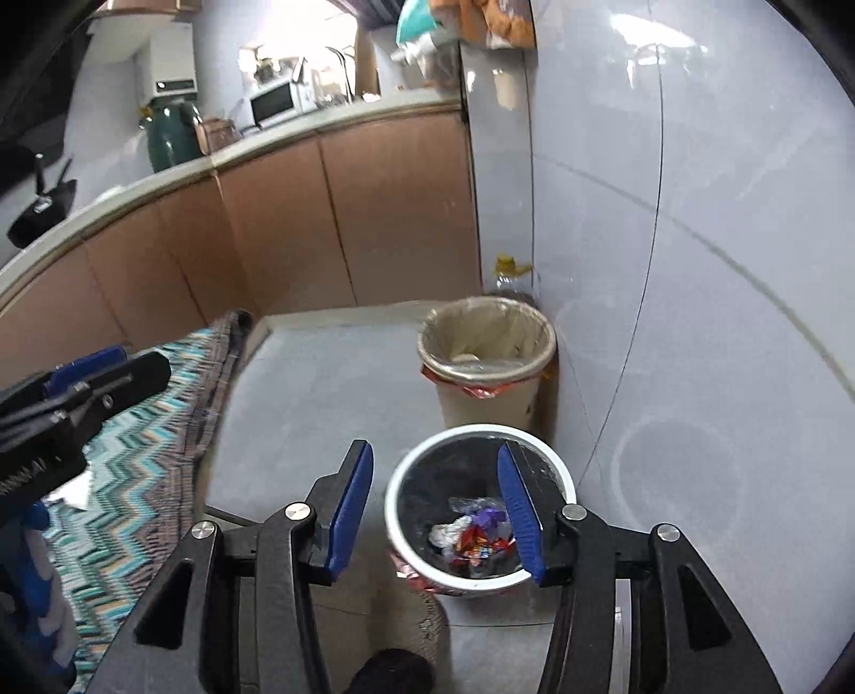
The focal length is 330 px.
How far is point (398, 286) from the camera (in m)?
1.126
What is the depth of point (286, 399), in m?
0.965
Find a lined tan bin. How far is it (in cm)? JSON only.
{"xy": [485, 350], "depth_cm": 79.1}
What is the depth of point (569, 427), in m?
0.523
